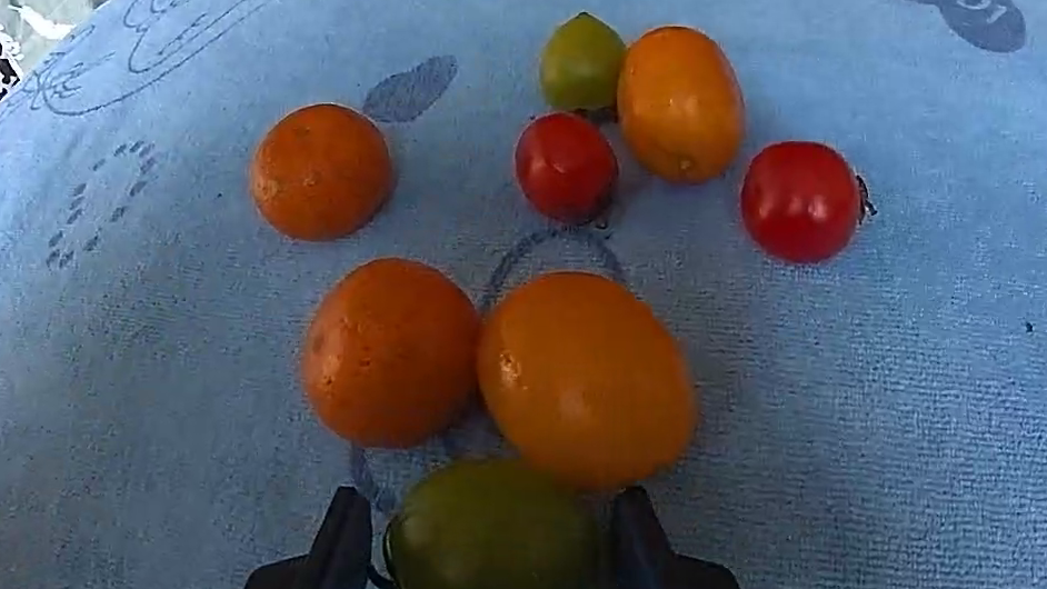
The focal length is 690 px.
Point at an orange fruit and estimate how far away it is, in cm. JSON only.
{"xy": [588, 387], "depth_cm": 11.3}
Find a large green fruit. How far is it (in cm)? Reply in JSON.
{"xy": [489, 548], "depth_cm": 10.2}
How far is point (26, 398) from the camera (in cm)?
18.2
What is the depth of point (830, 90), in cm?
18.0
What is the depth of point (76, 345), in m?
0.190
